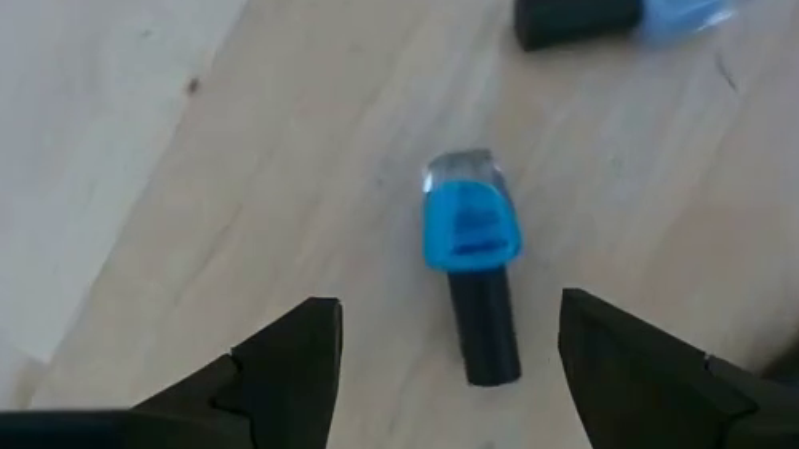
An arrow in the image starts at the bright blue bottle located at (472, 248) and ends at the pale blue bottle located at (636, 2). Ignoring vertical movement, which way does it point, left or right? right
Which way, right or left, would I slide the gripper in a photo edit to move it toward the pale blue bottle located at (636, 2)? right
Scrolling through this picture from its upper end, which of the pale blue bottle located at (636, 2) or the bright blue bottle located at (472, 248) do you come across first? the pale blue bottle
